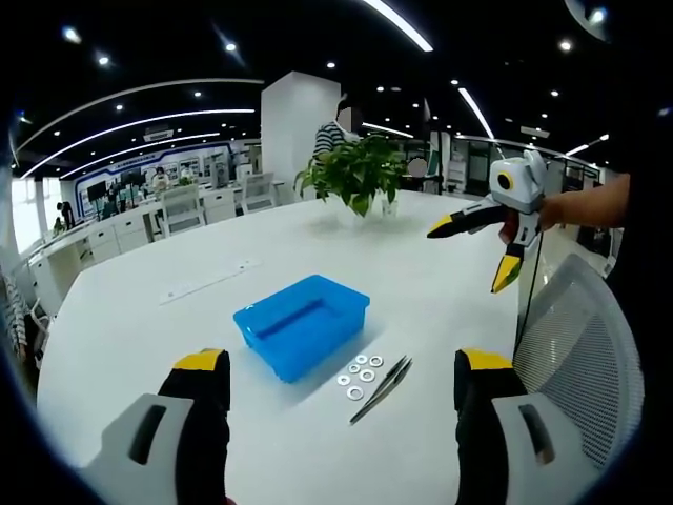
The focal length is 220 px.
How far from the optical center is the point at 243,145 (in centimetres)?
527.5

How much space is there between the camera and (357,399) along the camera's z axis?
21.5cm

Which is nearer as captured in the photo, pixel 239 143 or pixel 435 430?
pixel 435 430

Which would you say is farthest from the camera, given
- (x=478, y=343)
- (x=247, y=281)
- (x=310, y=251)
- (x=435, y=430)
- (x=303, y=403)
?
(x=310, y=251)

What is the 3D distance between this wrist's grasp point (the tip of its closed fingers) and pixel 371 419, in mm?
144

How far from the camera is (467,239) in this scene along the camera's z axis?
699 mm

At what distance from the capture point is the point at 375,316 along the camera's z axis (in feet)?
1.180

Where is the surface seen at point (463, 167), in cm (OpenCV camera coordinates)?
(332.9, -233.6, 510.0)

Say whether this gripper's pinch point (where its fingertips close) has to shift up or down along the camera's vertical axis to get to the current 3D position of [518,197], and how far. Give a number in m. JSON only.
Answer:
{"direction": "up", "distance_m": 0.131}

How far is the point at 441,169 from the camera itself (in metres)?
1.809

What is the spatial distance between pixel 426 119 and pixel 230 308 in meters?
2.016

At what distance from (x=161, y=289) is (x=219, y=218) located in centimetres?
221.2

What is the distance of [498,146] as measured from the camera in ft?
14.093

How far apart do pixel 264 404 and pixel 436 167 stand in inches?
82.82

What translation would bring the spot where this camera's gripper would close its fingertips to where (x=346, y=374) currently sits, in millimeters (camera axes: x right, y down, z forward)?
(3, 94, 136)

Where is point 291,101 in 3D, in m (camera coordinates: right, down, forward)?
(-0.738, -2.261, 2.696)

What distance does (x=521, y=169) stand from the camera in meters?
0.196

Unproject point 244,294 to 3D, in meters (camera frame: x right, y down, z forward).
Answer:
(-0.198, 0.083, 0.419)

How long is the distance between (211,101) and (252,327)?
5.018 meters

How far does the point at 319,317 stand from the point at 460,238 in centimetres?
60.0

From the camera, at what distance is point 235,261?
1.838 ft

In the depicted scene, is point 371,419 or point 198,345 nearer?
point 371,419

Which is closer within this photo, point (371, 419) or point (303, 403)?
point (371, 419)

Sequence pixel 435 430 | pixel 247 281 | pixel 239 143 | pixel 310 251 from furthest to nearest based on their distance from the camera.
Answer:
1. pixel 239 143
2. pixel 310 251
3. pixel 247 281
4. pixel 435 430

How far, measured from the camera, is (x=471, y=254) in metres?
0.583

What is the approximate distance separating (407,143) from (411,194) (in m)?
4.123

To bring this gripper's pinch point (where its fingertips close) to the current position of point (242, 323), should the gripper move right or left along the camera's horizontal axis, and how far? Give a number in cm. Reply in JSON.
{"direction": "left", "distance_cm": 13.5}
